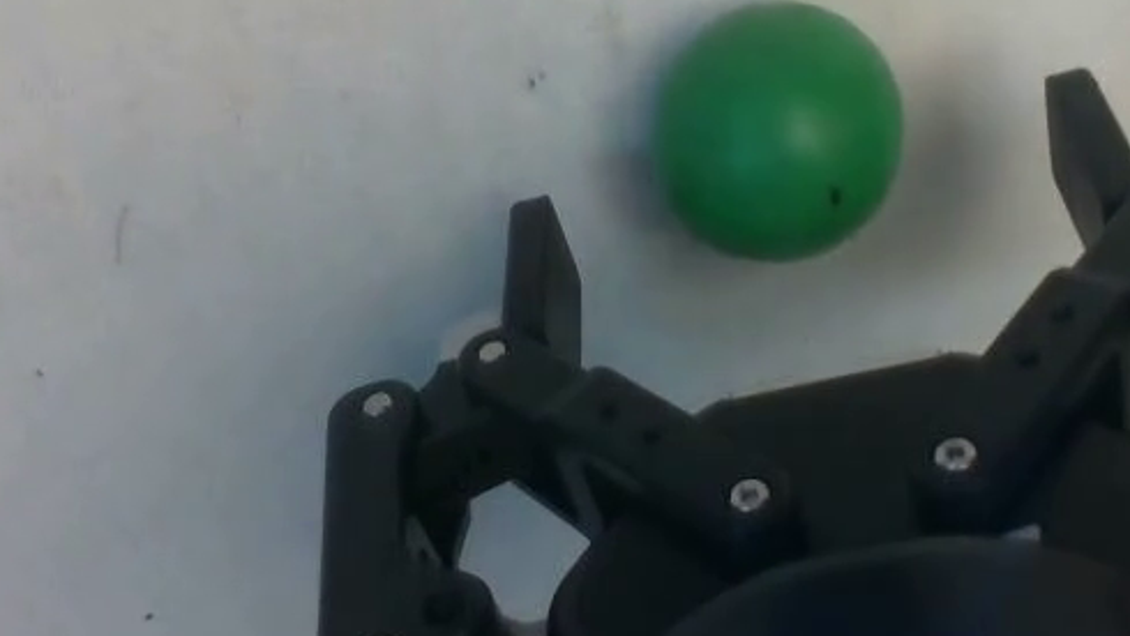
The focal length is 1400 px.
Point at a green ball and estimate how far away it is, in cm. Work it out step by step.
Location: (778, 127)
Opposite edges: (777, 3), (777, 259)
Span in the image = 259 - 3 = 256 px
Actual span ≈ 4.2 cm
Depth = focal length * actual span / span in the image = 1400 * 4.2 / 256 = 23.0 cm
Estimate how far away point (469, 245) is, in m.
0.271
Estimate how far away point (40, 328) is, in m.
0.271
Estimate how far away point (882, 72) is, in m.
0.231
